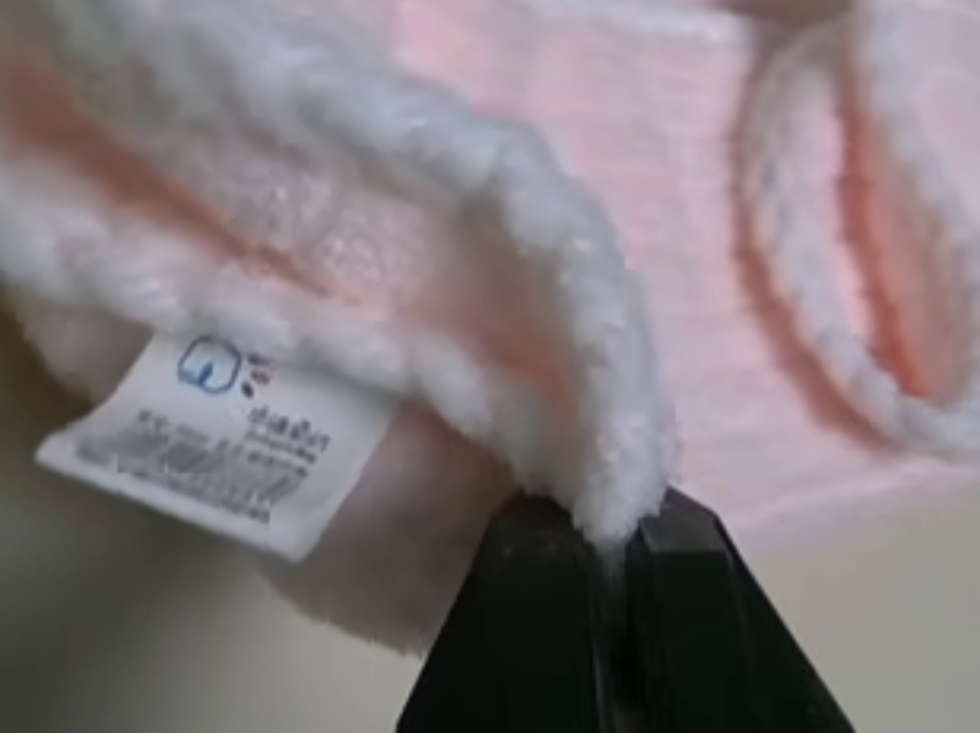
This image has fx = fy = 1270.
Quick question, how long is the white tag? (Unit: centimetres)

2.4 centimeters

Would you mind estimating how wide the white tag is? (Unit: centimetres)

1.7 centimeters

